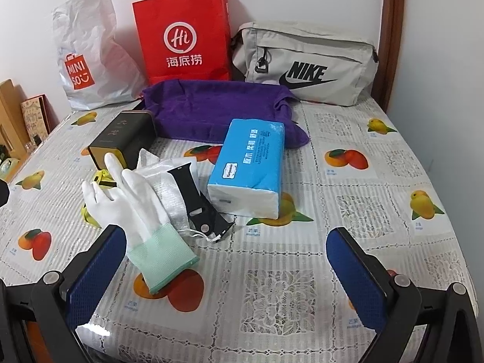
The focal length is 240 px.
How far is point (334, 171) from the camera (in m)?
0.368
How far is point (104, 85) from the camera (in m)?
0.555
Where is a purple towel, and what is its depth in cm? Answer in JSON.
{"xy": [198, 111], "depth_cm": 53.8}
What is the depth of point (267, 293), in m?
0.228
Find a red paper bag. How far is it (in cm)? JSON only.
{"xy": [182, 30], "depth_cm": 53.2}
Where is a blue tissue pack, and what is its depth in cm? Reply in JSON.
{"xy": [245, 179], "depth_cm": 28.9}
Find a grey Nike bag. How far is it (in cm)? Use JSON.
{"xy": [327, 67], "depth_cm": 50.1}
